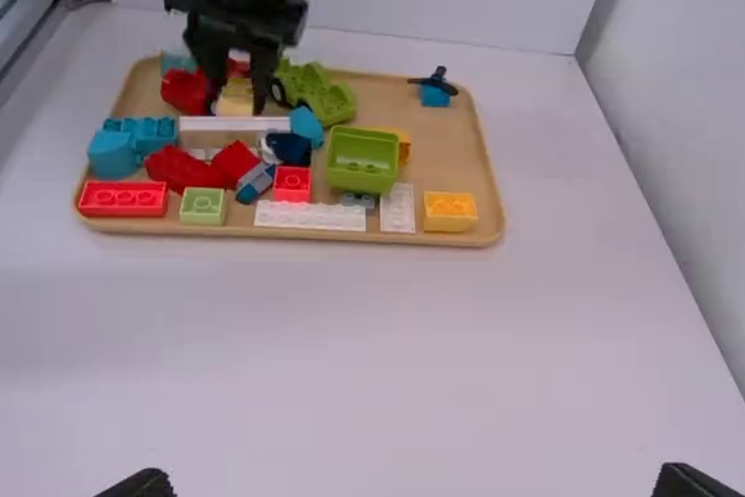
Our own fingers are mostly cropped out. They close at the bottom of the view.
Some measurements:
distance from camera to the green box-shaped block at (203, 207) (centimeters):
41.7
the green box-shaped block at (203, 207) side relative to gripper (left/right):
left
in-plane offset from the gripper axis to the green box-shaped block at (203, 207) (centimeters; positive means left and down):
[17.6, 3.2]
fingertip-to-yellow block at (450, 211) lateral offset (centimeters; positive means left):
-3.2
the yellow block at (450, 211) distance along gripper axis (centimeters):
38.6
